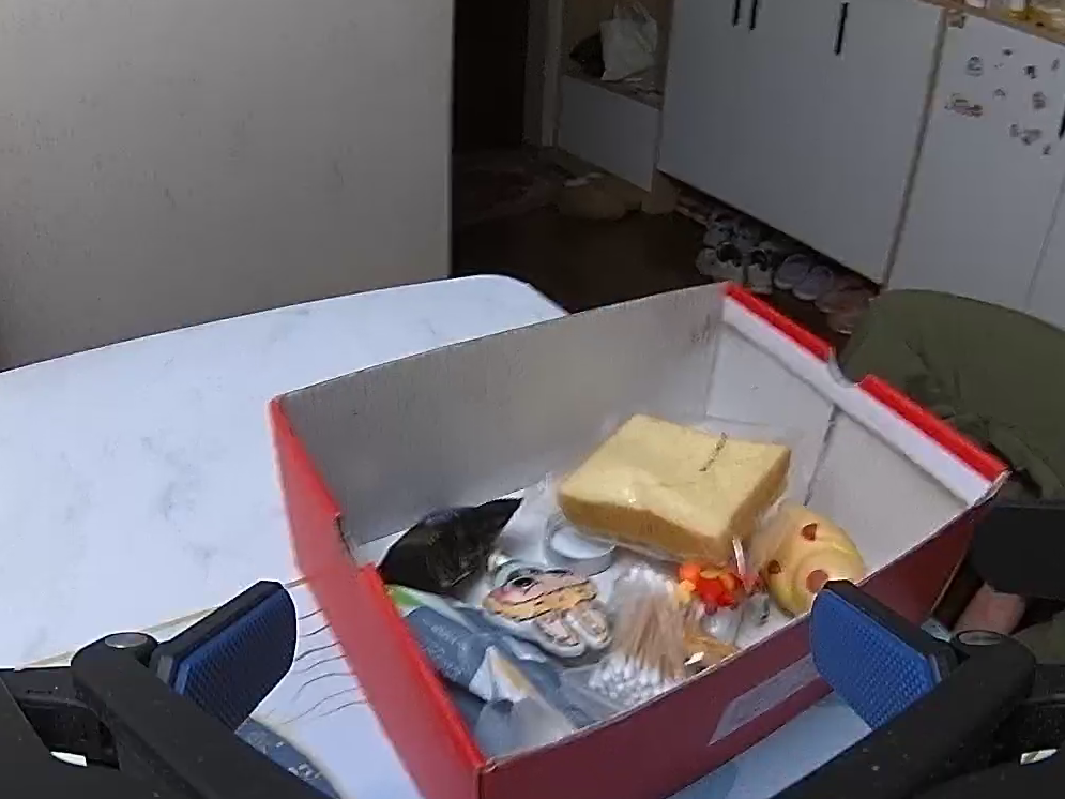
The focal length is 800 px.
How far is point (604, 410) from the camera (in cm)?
46.3
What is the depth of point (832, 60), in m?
1.908
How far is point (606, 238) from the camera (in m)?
2.608
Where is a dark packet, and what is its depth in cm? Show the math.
Location: (452, 546)
Edge pixels: (427, 516), (486, 572)
Size in pixels = sqrt((486 - 427)**2 + (572 - 516)**2) = 81 px
Real size ~ 4.1 cm
Depth = focal length * real size / size in pixels = 800 * 4.1 / 81 = 40.5 cm
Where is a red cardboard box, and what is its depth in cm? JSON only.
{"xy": [618, 739], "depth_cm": 24.0}
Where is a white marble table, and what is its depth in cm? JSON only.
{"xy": [8, 477], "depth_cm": 43.0}
